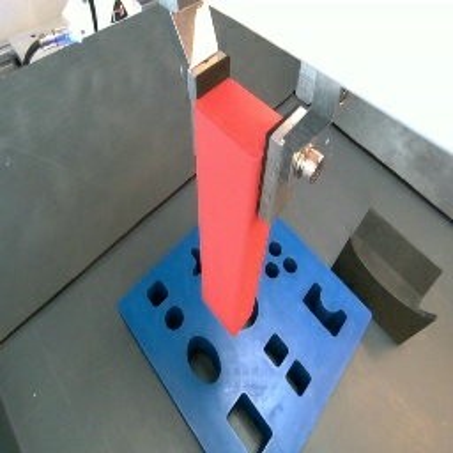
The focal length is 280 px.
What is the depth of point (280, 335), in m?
0.33
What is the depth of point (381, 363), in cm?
37.2
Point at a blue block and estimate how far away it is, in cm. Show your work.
Location: (276, 377)
Edges: (178, 405), (325, 267)
Span in pixels = √((325 - 178)² + (405 - 267)²) = 202 px
Actual span ≈ 22.6 cm
Distance from the camera = focal length × actual span / span in pixels = 280 × 22.6 / 202 = 31.3 cm
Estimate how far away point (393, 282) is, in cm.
42.4
